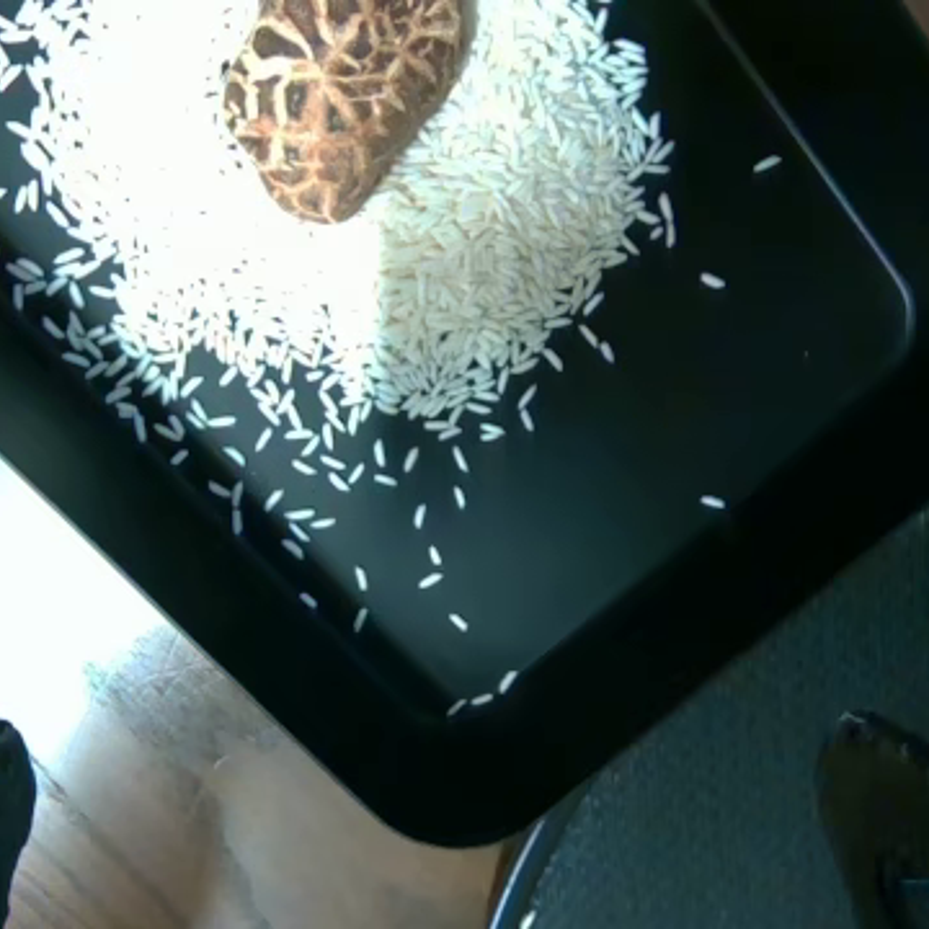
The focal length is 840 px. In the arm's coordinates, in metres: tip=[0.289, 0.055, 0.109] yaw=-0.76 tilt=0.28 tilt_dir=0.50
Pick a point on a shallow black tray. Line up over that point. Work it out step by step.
Shallow black tray: at (814, 388)
Where the gripper would land: (381, 510)
Error right in the picture ~ 0.110 m
Error up in the picture ~ 0.031 m
Picture right, in the arm's axes = (cos(yaw), sin(yaw)) = (cos(-0.76), sin(-0.76)) = (0.725, -0.689)
Picture up, in the arm's axes = (-sin(yaw), cos(yaw)) = (0.689, 0.725)
Move = error right * picture right + error up * picture up = 0.110 * (0.725, -0.689) + 0.031 * (0.689, 0.725) = (0.101, -0.053) m
Target = tip + move = (0.289, 0.055) + (0.101, -0.053) = (0.390, 0.002) m
Length of the move = sqrt(0.101**2 + (-0.053)**2) = 0.114 m
Lined up already (within 0.02 m)? 0.114 >= 0.02, so no
